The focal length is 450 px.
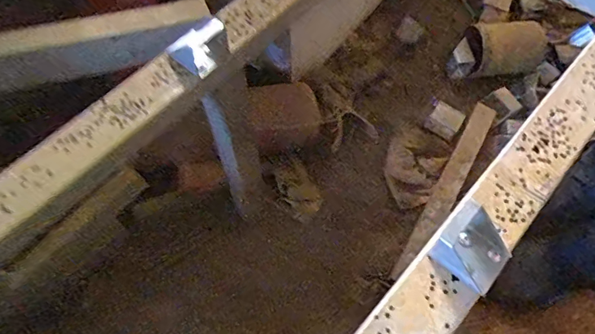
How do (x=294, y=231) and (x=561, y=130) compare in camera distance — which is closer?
(x=561, y=130)

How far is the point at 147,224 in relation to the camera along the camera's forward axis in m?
0.768

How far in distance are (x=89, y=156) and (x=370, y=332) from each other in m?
0.269

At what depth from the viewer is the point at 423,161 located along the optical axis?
856 millimetres

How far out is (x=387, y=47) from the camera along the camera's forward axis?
104.6 centimetres

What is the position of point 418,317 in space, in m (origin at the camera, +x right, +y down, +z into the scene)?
(0.086, 0.107, 0.324)

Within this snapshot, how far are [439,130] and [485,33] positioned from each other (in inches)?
9.21

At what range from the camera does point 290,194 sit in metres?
0.847

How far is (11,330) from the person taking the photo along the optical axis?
2.189 ft

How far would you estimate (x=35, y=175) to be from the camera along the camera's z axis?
375 millimetres

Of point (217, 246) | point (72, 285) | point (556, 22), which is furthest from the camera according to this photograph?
point (556, 22)

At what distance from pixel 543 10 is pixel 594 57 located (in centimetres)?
70.6

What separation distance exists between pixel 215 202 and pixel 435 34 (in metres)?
0.634

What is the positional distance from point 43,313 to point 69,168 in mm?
436

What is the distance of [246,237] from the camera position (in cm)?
82.7

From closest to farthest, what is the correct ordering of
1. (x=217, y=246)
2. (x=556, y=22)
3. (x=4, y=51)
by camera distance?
(x=4, y=51) → (x=217, y=246) → (x=556, y=22)

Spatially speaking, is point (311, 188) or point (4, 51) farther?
point (311, 188)

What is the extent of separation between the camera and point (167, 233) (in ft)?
2.563

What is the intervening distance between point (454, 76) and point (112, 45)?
2.431ft

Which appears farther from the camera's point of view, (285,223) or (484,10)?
(484,10)

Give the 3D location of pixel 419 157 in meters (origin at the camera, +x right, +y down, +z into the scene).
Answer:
(0.230, -0.019, 0.857)

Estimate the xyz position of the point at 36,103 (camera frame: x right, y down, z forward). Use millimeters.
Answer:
(-283, -69, 491)

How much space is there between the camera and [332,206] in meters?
0.859
